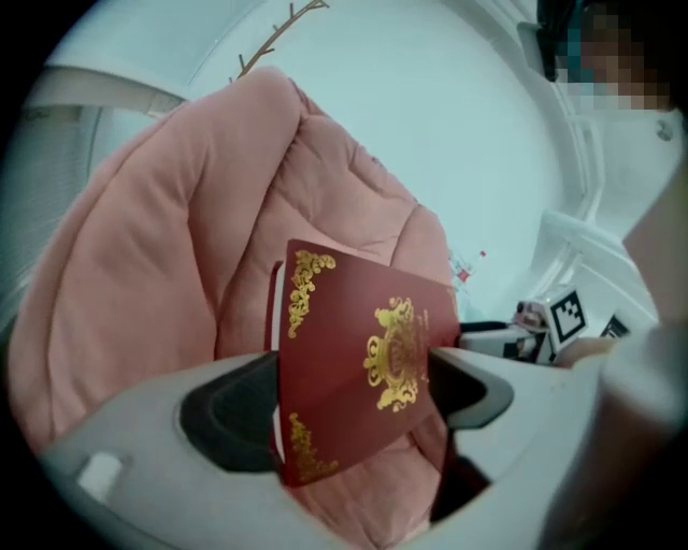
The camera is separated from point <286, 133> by 20 centimeters.
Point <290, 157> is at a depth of 24 centimeters.
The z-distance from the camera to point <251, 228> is 21 centimeters.
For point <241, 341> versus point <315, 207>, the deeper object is point <315, 207>.
